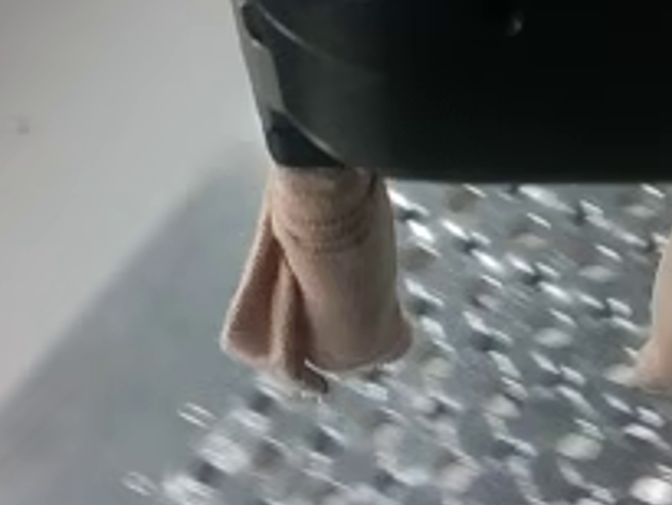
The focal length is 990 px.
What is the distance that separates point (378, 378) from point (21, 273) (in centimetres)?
11.3

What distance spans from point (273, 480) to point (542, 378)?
6.6cm

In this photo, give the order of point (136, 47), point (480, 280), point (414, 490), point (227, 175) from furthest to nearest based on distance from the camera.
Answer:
1. point (136, 47)
2. point (227, 175)
3. point (480, 280)
4. point (414, 490)

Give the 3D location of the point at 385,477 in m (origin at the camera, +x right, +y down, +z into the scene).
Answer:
(0.011, 0.051, 0.224)

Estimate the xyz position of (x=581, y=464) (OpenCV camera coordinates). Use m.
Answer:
(0.053, 0.046, 0.210)

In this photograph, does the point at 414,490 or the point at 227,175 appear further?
the point at 227,175

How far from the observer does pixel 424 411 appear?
229 mm

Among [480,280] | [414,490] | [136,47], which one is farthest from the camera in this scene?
[136,47]

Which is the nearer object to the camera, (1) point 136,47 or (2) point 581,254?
(2) point 581,254

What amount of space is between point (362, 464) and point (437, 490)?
0.019 m

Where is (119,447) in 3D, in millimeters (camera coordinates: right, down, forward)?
(-52, 47, 251)

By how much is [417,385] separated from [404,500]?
2.7 cm

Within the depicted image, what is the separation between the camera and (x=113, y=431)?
0.832ft

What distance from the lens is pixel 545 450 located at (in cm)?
21.4

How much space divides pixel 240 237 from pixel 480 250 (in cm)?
6.6

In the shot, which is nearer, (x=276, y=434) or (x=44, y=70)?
(x=276, y=434)

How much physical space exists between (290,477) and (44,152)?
138mm

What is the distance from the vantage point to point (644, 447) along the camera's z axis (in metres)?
0.207

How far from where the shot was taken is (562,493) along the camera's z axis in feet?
0.683

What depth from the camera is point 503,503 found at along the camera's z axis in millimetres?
211

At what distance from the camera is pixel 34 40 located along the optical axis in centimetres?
34.1

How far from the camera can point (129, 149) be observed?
30.3cm

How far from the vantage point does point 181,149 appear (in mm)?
296
